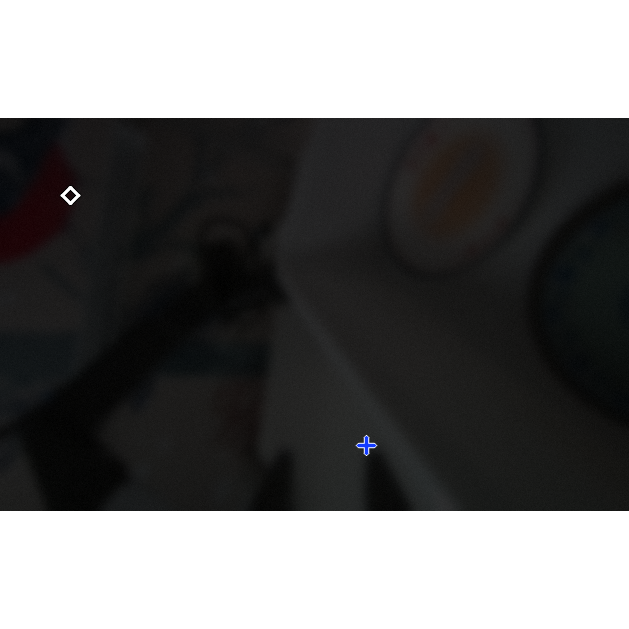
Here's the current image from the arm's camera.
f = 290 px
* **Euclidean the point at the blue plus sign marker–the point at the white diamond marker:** 0.685 m
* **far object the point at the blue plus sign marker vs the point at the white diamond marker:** the point at the white diamond marker
